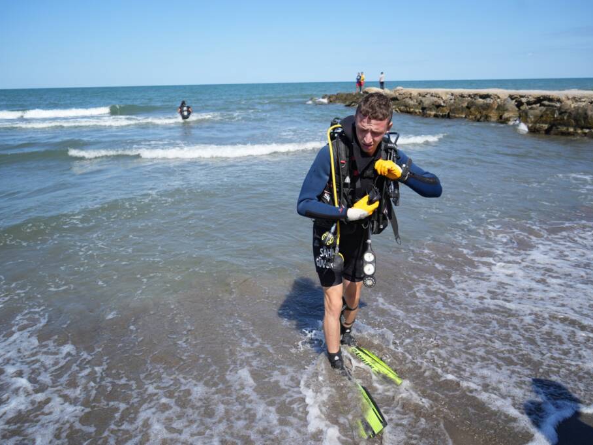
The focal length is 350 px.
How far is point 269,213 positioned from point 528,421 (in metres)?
6.49

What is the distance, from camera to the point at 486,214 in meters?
8.50

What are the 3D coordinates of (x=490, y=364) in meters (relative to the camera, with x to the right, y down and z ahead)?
(2.14, 1.57, 3.91)

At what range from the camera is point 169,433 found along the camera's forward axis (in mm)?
3213

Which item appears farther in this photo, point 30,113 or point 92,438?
point 30,113

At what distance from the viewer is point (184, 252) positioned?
675cm

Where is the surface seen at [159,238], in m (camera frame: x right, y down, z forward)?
(-2.86, 0.33, 7.44)

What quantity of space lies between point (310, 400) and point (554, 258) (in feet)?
17.7

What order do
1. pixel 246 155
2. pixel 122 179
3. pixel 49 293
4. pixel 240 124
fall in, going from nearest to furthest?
pixel 49 293
pixel 122 179
pixel 246 155
pixel 240 124

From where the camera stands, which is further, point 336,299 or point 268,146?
point 268,146

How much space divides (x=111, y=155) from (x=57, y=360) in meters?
14.2

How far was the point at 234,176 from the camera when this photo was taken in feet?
40.4

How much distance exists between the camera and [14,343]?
176 inches

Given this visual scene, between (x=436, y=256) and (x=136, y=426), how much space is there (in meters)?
5.36

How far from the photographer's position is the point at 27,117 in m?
40.0

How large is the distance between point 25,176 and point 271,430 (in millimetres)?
14094

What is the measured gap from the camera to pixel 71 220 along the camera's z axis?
331 inches

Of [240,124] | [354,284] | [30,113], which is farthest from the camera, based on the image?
[30,113]

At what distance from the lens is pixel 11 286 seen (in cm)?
573

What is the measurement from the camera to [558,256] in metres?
6.38

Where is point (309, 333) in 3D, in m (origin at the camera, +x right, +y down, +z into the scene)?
(0.17, 1.42, 4.53)

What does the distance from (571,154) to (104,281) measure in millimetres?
18297

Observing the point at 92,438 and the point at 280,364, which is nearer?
the point at 92,438
